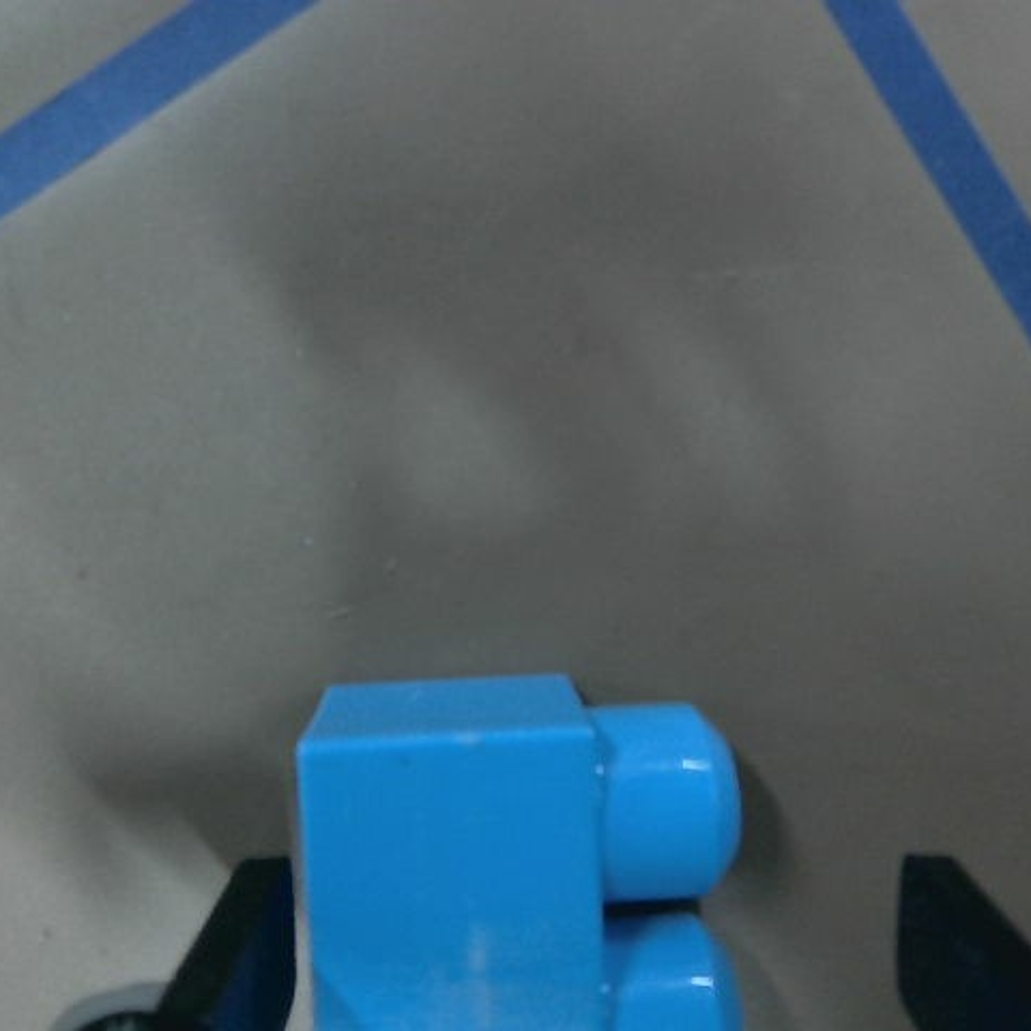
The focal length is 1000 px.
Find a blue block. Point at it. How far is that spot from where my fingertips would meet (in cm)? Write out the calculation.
Where the fingertips would meet: pixel (602, 876), depth ≈ 16.0 cm
Blue block: pixel (480, 815), depth ≈ 12.4 cm
Forward = object depth - fingertip depth = 12.4 - 16.0 = -3.6 cm
Right of the fingertips ≈ -1.8 cm
Down from the fingertips ≈ -2.1 cm
Distance = √(forward² + right² + down²) = √((-3.6)² + (-1.8)² + (-2.1)²) = 4.5 cm
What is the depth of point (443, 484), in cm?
15.3
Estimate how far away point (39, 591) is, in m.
0.150
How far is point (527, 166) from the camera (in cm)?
15.0
